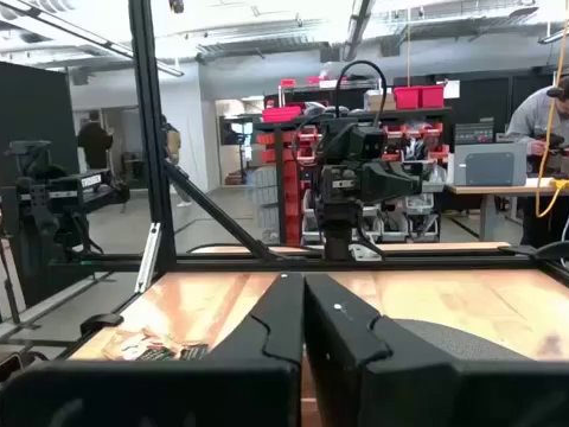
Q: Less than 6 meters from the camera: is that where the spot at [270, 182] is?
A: Yes
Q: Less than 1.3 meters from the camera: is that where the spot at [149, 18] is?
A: Yes
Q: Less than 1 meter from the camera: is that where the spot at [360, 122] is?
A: Yes
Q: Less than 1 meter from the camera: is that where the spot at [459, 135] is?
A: No
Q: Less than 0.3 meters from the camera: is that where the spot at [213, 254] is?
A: No
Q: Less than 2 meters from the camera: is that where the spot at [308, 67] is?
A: No
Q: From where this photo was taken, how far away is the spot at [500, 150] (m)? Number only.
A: 2.07
